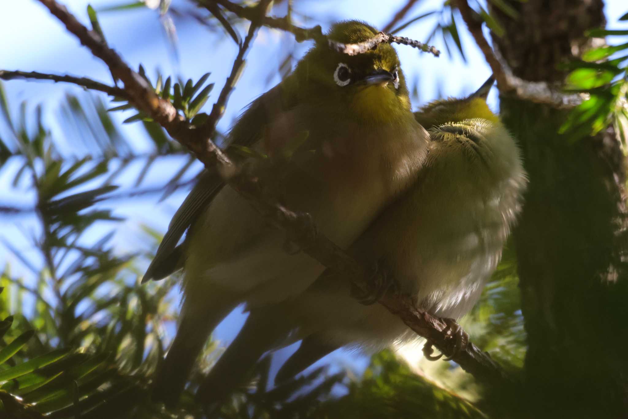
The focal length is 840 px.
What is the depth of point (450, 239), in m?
0.20
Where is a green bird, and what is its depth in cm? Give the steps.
Location: (316, 178)
Edge pixels: (153, 391), (395, 52)
Size in pixels = √((395 − 153)² + (391 − 52)²) = 417 px
Physical size ≈ 10.2 cm
Distance from the camera = focal length × physical size ÷ size in pixels = 840 × 10.2 ÷ 417 = 20.5 cm
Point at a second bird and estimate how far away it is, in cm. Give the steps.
Location: (405, 246)
Edge pixels: (216, 399), (515, 145)
Size in pixels = √((515 − 216)² + (399 − 145)²) = 392 px
Physical size ≈ 9.9 cm
Distance from the camera = focal length × physical size ÷ size in pixels = 840 × 9.9 ÷ 392 = 21.2 cm
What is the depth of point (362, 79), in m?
0.21
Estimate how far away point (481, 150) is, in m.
0.21
